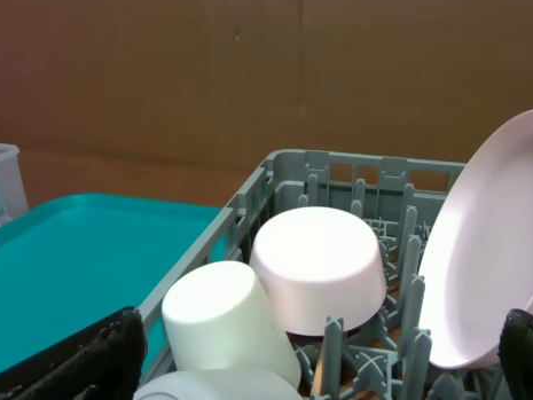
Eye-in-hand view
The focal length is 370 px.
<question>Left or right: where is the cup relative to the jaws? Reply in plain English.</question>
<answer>To line up with the cup, the gripper must shift left.</answer>
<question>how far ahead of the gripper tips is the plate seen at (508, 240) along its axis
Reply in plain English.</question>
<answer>For the fingertips to be even with the plate, the arm must advance 157 millimeters.</answer>
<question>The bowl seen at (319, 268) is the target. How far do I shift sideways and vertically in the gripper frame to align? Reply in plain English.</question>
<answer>The sideways and vertical offset from the gripper's axis to the bowl seen at (319, 268) is 2 millimeters to the left and 89 millimeters down.</answer>
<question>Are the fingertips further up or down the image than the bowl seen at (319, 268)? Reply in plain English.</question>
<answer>In the image, the fingertips appear further down.</answer>
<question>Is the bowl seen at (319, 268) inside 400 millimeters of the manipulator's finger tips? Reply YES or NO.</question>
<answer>YES.</answer>
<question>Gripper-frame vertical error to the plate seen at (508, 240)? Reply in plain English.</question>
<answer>The TCP, moving up or down in the tool frame to center on the plate seen at (508, 240), needs to go 71 millimeters down.</answer>
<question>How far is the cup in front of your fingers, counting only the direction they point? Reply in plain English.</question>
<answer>The fingertips would draw even with the cup after a forward move of 82 millimeters.</answer>
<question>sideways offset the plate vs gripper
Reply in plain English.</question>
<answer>Compared with the fingertips, the plate sits off to the side by 134 millimeters to the right.</answer>
